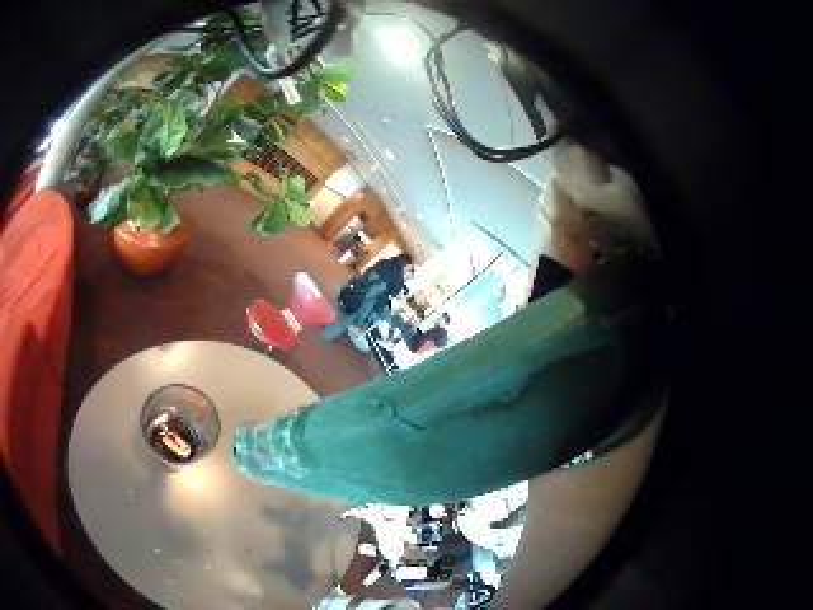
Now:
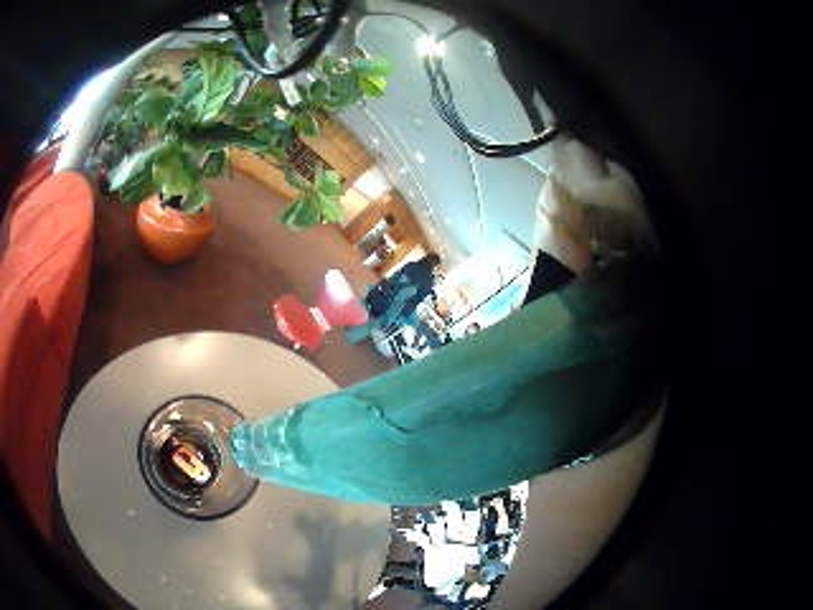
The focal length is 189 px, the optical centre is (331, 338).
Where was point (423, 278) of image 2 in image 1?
[392, 274]
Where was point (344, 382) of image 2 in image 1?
[321, 379]
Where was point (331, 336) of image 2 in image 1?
[304, 336]
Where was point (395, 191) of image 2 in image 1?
[367, 189]
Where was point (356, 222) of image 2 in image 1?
[331, 220]
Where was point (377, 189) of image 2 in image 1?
[349, 187]
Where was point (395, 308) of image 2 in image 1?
[367, 305]
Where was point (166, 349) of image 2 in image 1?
[149, 361]
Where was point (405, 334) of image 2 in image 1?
[380, 328]
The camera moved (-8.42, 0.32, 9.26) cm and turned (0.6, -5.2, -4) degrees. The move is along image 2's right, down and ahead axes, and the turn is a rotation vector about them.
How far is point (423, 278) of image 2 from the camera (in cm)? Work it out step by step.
Same point in image 1: (392, 274)
Lens distortion: small
Corrected for the turn = (392, 274) rotated by (-0.6, 5.2, 4) degrees = (416, 279)
Disparity in x = 416 − 423 = -7 px, too small to triangulate
Depth by eye ≈ 220.2 cm
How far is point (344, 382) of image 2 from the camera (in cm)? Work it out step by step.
Same point in image 1: (321, 379)
Lens distortion: small
Corrected for the turn = (321, 379) rotated by (-0.6, 5.2, 4) degrees = (335, 381)
Disparity in x = 335 − 344 = -9 px, too small to triangulate
Depth by eye ≈ 199.7 cm
